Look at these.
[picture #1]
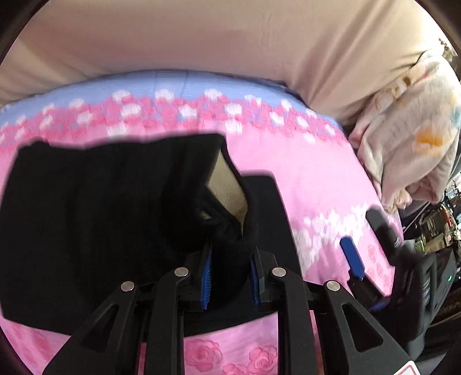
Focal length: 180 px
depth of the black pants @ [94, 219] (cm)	14.4
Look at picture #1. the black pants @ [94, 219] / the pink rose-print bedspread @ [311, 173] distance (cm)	32.8
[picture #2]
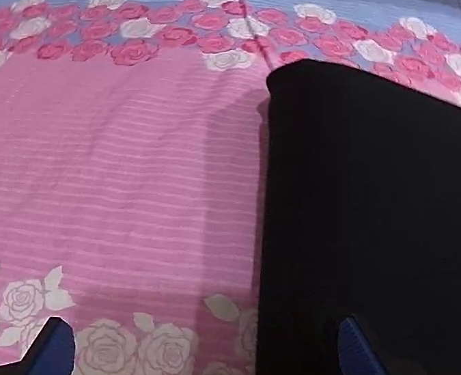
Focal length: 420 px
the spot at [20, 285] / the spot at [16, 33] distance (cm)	25.9
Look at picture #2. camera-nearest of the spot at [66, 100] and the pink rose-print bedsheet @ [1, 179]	pink rose-print bedsheet @ [1, 179]
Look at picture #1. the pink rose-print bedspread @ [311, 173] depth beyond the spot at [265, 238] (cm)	10.1
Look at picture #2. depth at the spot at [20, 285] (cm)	17.2
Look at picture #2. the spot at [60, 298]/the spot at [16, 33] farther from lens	spot at [16, 33]
